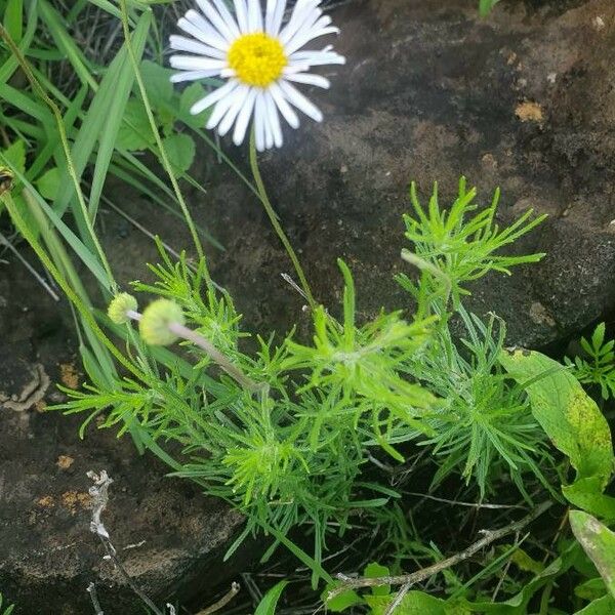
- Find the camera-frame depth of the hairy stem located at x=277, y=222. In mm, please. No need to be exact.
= 562
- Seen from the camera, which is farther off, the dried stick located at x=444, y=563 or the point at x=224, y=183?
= point at x=224, y=183
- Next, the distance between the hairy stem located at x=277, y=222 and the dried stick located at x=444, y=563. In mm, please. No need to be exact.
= 164
